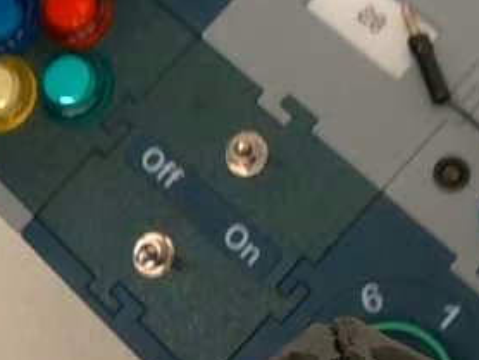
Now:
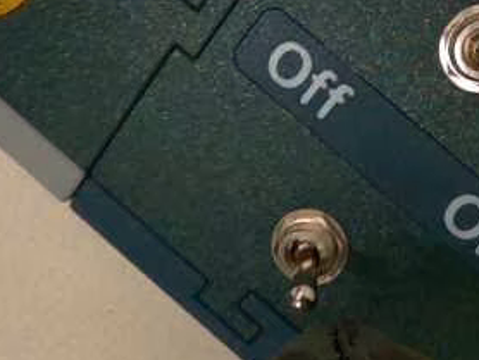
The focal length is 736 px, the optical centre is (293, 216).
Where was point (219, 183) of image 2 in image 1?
[109, 220]
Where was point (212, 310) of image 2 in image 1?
[95, 295]
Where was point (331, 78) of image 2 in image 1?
[173, 166]
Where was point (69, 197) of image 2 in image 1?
[22, 230]
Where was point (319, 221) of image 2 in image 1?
[159, 239]
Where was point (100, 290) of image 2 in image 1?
[15, 359]
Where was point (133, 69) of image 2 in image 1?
[71, 160]
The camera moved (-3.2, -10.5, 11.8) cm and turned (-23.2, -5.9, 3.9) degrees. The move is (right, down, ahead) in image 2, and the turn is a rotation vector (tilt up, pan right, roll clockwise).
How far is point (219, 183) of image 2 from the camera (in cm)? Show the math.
Match in image 1: (109, 220)
Lens distortion: small
Corrected for the turn = (109, 220) rotated by (23.2, 5.9, -3.9) degrees = (167, -80)
Disparity in y = -80 - 183 = -263 px
Pixels from centre = -80 - 216 = -296 px
Depth = (focal length * move down - pixels from centre * move ahead) / disparity = (736 * (-10.5) - (-296) * 11.8) / (-263) = (-7728 - (-3492.8)) / (-263) = -4235.2 / (-263) = 16.1 cm
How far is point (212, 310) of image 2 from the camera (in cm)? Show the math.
Match in image 1: (95, 295)
Lens distortion: small
Corrected for the turn = (95, 295) rotated by (23.2, 5.9, -3.9) degrees = (165, 3)
Disparity in y = 3 - 310 = -307 px
Pixels from centre = 3 - 216 = -213 px
Depth = (focal length * move down - pixels from centre * move ahead) / disparity = (736 * (-10.5) - (-213) * 11.8) / (-307) = (-7728 - (-2513.4)) / (-307) = -5214.6 / (-307) = 17.0 cm
